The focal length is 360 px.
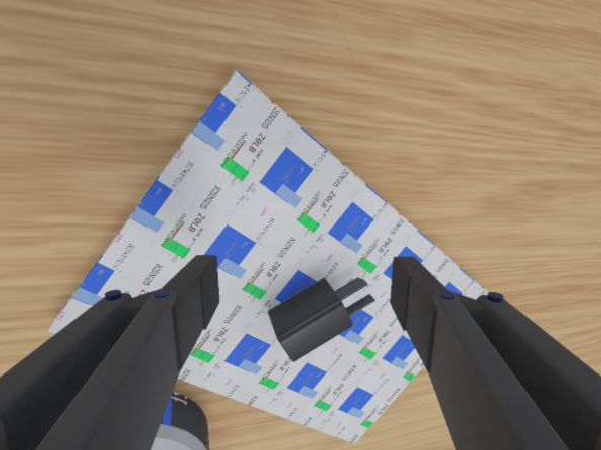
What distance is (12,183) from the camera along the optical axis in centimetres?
16.2

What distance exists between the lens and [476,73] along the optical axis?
208mm

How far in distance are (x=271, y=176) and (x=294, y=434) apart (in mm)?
204

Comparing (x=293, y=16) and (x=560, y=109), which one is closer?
(x=293, y=16)

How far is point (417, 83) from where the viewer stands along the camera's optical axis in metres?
0.199

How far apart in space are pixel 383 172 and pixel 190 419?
0.608 ft

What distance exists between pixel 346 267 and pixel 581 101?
194 mm

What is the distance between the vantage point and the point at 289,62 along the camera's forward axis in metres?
0.177

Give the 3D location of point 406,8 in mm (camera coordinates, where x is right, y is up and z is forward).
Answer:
(54, 111, 184)

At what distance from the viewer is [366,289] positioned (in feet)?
0.749

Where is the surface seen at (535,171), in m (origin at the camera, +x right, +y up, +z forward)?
(0.164, 0.037, 0.246)

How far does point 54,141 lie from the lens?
0.529ft

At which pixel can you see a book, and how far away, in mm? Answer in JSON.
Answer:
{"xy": [270, 256], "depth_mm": 200}

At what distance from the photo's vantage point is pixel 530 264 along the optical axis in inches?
10.97

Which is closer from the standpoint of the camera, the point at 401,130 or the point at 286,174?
the point at 286,174

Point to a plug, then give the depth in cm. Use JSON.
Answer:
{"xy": [315, 316], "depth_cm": 18.9}

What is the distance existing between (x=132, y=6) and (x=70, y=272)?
0.127m

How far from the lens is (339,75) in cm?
18.6

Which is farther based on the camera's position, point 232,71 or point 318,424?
point 318,424
